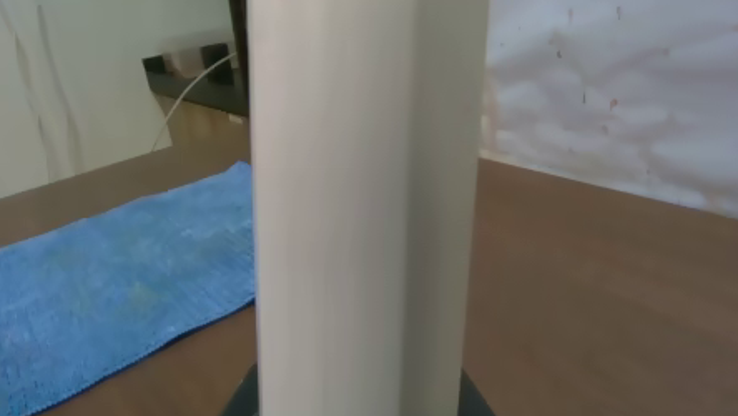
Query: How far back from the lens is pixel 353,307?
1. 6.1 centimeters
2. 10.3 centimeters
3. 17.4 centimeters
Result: 1
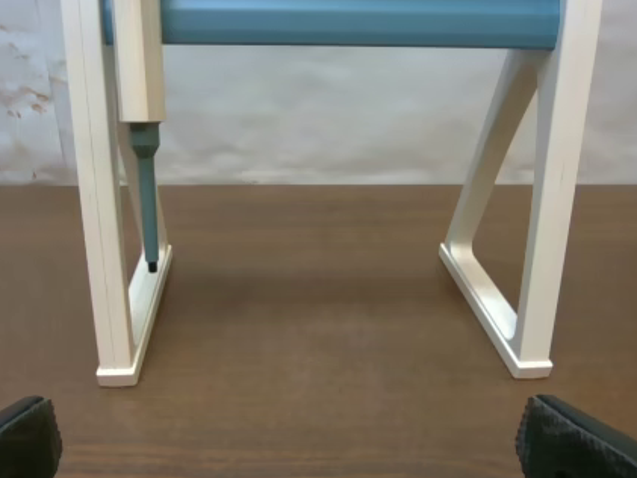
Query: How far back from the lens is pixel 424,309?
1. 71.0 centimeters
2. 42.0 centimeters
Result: 2
